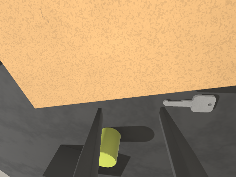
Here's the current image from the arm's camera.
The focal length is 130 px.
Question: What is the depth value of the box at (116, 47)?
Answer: about 74 mm

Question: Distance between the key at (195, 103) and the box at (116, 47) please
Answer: about 124 mm

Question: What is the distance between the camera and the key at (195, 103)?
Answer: about 152 mm

